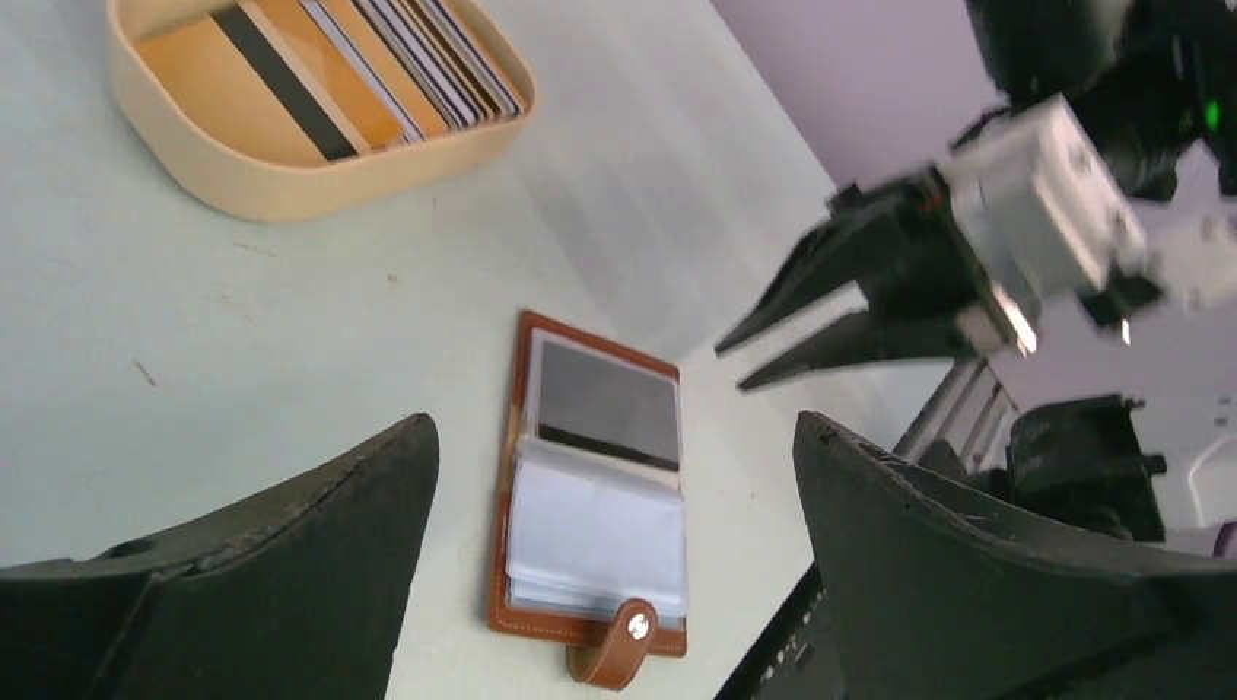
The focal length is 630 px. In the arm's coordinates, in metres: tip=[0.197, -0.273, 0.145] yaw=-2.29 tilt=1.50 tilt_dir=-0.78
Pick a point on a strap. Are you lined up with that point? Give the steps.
Strap: at (603, 664)
Where the gripper would land, going straight down: (408, 561)
Offset right in the image ≈ 0.081 m
Offset up in the image ≈ -0.033 m
Image right, in the arm's axes = (cos(yaw), sin(yaw)) = (cos(-2.29), sin(-2.29)) = (-0.659, -0.752)
Image up, in the arm's axes = (-sin(yaw), cos(yaw)) = (0.752, -0.659)
Move = offset right × image right + offset up × image up = 0.081 × (-0.659, -0.752) + (-0.033) × (0.752, -0.659) = (-0.078, -0.039) m
Target = tip + move = (0.197, -0.273) + (-0.078, -0.039) = (0.119, -0.312) m
Length of the move = √((-0.078)² + (-0.039)²) = 0.087 m
Lined up (within 0.02 m)? 0.087 ≥ 0.02, so no
